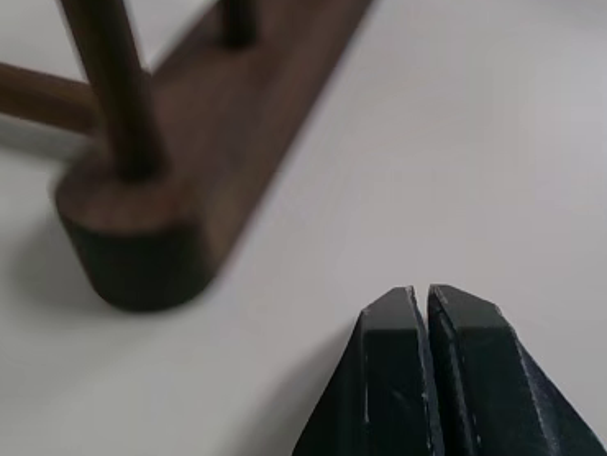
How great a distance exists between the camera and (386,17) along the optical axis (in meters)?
0.183

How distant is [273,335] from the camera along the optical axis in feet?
0.351

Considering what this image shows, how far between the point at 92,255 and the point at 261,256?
1.17 inches

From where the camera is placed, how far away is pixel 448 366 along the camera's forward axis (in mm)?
72

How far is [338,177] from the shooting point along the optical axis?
0.135 metres

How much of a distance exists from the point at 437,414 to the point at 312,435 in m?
0.013

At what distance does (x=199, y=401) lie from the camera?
10.0cm

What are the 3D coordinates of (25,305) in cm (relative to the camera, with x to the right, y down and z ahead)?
(-4.7, 1.3, 11.3)

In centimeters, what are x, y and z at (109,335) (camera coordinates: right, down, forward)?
(-3.2, 1.8, 10.8)

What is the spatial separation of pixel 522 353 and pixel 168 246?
5.5 centimetres

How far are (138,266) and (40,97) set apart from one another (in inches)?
1.94

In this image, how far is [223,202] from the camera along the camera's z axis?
0.110 metres

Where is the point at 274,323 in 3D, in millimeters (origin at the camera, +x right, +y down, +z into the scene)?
(-5, 16, 109)

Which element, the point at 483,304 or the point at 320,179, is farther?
the point at 320,179

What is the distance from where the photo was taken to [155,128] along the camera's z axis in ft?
0.340

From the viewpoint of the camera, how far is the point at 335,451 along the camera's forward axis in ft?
0.209

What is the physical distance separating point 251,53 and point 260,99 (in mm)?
16

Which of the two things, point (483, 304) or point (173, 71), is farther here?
point (173, 71)

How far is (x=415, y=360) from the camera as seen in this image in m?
0.071

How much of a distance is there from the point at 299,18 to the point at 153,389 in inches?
3.37
